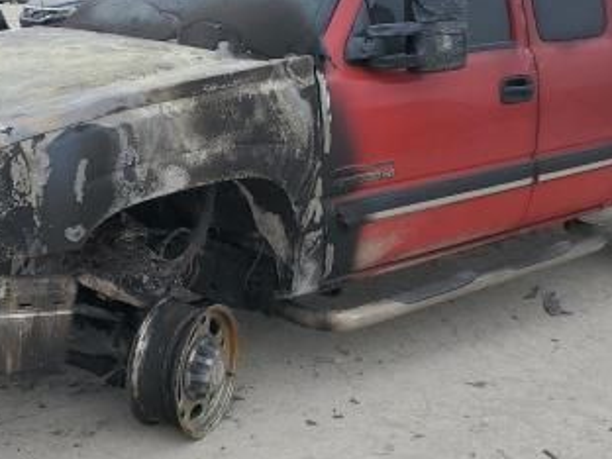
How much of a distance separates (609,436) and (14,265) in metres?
2.26

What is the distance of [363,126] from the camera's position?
3961mm

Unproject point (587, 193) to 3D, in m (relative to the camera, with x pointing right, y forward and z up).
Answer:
(1.37, 5.18, 0.18)

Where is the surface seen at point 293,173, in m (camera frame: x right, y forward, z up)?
(-0.05, 3.72, 0.20)

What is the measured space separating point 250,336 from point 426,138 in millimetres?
1309

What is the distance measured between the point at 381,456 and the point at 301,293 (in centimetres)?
66

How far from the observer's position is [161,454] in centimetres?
366

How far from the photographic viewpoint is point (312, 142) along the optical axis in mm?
3791

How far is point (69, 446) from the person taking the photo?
3683 millimetres

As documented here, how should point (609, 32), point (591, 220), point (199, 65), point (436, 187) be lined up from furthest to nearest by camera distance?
point (591, 220)
point (609, 32)
point (436, 187)
point (199, 65)

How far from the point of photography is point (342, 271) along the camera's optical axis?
4089 millimetres

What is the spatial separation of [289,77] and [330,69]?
227mm

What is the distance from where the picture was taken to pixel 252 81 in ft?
11.7

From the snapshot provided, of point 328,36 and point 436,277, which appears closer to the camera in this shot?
point 328,36

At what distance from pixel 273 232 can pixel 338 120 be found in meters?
0.48

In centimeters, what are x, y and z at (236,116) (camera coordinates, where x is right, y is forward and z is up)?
(-23, 351, 38)

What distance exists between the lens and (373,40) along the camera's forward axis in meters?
3.96

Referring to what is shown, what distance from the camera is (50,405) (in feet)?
13.1

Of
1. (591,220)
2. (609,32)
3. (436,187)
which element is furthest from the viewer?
(591,220)

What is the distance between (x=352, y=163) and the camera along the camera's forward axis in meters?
3.95

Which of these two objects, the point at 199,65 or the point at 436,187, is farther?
the point at 436,187

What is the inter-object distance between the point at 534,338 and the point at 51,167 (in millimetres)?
2775

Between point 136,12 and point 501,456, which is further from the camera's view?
point 136,12
